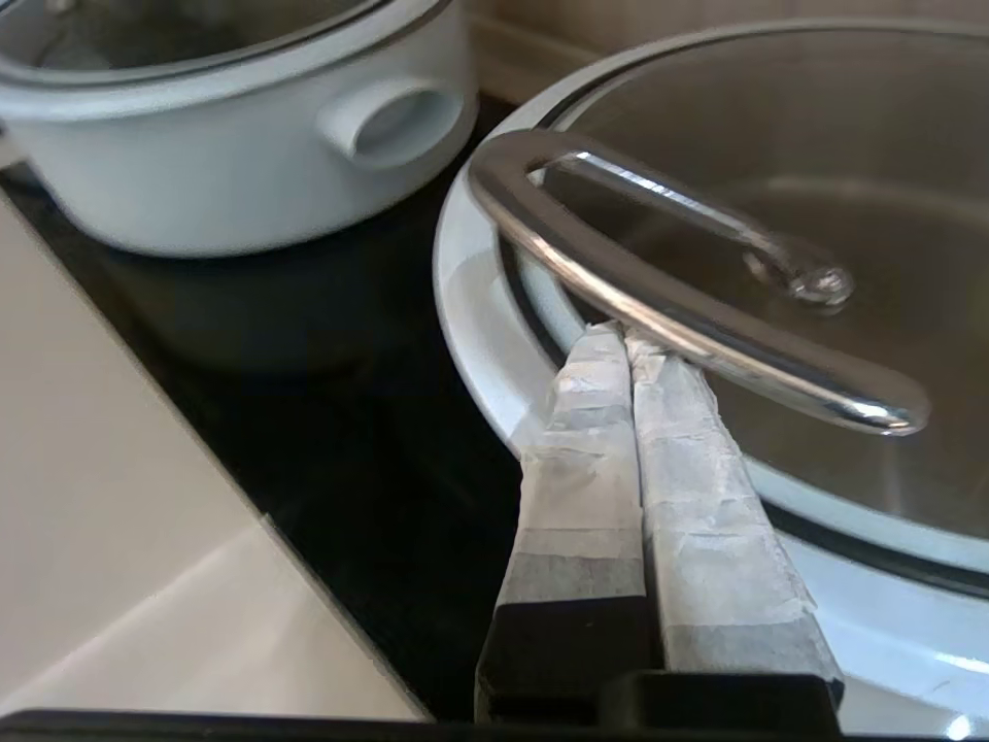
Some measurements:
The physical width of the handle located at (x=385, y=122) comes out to 4.9 cm.
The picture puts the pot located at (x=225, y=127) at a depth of 37.0 cm.
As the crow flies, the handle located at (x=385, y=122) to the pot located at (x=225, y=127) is 8.9 cm.
